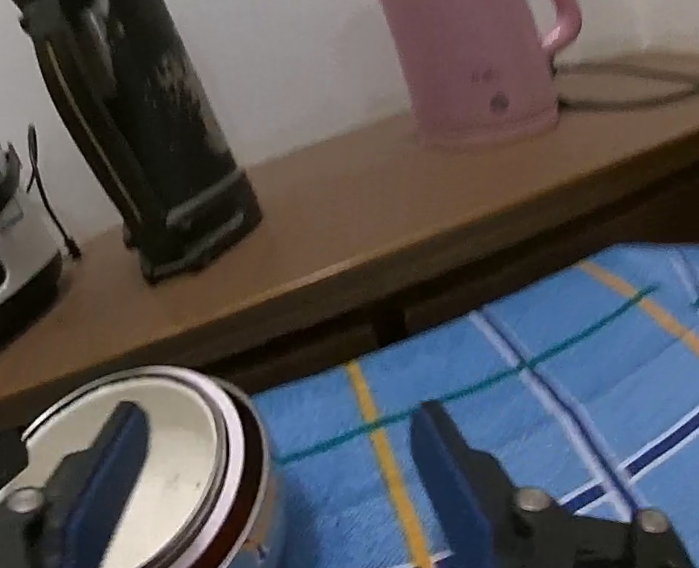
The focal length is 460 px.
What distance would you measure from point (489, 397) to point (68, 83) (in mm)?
311

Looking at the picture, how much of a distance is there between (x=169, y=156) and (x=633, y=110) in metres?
0.413

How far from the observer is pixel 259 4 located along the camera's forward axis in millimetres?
521

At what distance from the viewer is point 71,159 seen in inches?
21.45

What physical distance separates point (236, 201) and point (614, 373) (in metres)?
0.290

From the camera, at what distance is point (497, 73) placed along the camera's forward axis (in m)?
0.338

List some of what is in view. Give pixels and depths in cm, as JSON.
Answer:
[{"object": "cloth", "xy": [624, 415], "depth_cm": 16.7}]

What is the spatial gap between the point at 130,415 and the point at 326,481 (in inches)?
4.40

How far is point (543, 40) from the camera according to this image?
363mm

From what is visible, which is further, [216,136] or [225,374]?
[216,136]

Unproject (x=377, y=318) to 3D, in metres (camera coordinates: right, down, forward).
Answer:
(0.018, 0.021, 0.285)

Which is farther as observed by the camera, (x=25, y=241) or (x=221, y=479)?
(x=25, y=241)

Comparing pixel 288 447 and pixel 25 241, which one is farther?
pixel 25 241

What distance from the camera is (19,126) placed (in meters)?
0.502

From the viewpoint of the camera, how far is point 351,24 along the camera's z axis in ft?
1.832

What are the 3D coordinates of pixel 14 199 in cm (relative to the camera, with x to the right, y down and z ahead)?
(-30.8, -8.2, 33.5)

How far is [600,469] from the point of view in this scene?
0.152 meters

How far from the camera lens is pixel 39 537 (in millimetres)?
58
